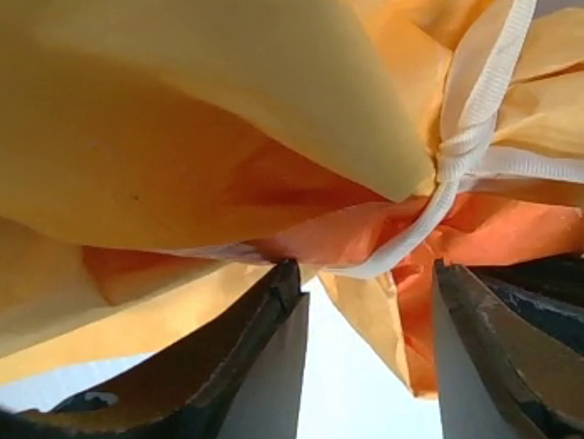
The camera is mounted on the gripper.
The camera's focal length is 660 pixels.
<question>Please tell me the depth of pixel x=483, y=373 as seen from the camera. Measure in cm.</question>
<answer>~8.4 cm</answer>
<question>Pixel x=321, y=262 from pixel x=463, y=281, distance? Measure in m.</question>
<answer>~0.042 m</answer>
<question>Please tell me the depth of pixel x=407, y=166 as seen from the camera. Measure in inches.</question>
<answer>~5.1 in</answer>
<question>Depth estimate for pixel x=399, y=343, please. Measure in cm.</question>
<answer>~19.9 cm</answer>
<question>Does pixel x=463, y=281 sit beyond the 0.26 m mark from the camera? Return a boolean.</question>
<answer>False</answer>
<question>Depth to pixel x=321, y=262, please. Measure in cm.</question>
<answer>~15.7 cm</answer>
